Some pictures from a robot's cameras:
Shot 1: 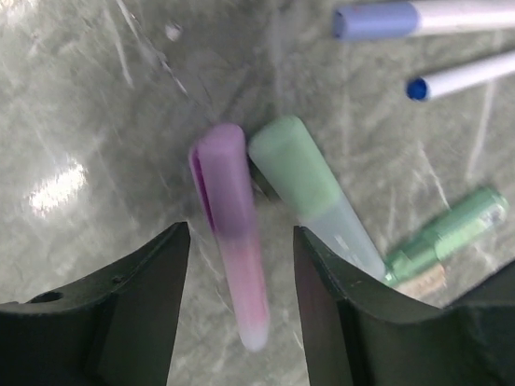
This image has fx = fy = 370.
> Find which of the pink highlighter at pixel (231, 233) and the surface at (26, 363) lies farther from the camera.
When the pink highlighter at pixel (231, 233) and the surface at (26, 363) are compared by camera distance, the farther is the pink highlighter at pixel (231, 233).
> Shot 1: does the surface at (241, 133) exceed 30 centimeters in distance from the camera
no
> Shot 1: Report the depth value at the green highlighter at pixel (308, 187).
The distance between the lens and the green highlighter at pixel (308, 187) is 14.8 centimeters.
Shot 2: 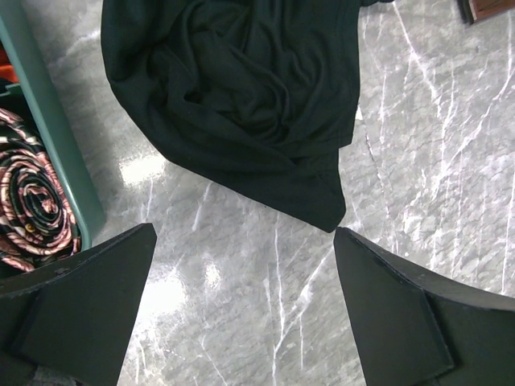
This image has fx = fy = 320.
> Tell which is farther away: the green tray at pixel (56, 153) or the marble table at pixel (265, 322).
Of the green tray at pixel (56, 153) and the marble table at pixel (265, 322), the more distant from the viewpoint is the marble table.
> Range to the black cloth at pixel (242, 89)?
Relative to the camera, the black cloth at pixel (242, 89) sits at a depth of 24.5 centimeters.
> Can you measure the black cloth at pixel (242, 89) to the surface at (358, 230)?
The Euclidean distance from the black cloth at pixel (242, 89) to the surface at (358, 230) measures 18.5 centimeters.
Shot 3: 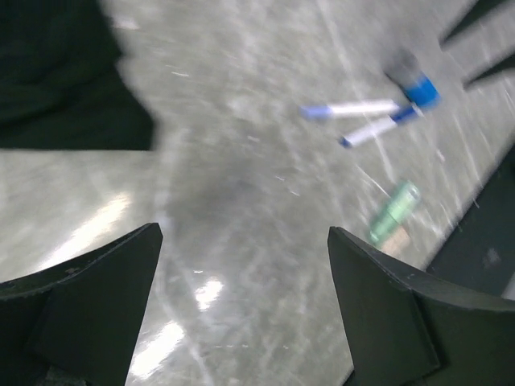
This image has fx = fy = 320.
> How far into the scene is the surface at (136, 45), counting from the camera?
From where the picture was taken, the surface at (136, 45) is about 29.5 centimeters away.
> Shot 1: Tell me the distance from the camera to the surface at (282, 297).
The surface at (282, 297) has a depth from the camera of 20.5 centimeters.
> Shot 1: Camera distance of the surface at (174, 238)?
Measured from the camera, the surface at (174, 238) is 12.3 centimeters away.
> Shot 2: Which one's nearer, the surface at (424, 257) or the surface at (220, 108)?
Comparing how far the surface at (424, 257) and the surface at (220, 108) are from the camera, the nearer is the surface at (220, 108).
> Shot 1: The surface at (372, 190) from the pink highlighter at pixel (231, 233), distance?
As the crow flies, the surface at (372, 190) to the pink highlighter at pixel (231, 233) is 8.2 centimeters.
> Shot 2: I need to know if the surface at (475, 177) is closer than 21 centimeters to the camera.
no
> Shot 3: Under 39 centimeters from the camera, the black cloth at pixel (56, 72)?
yes
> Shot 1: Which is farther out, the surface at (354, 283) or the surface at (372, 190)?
Of the two, the surface at (354, 283) and the surface at (372, 190), the farther is the surface at (372, 190).
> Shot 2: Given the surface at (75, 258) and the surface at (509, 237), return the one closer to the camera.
Comparing how far the surface at (75, 258) and the surface at (509, 237) are from the camera, the nearer is the surface at (75, 258).
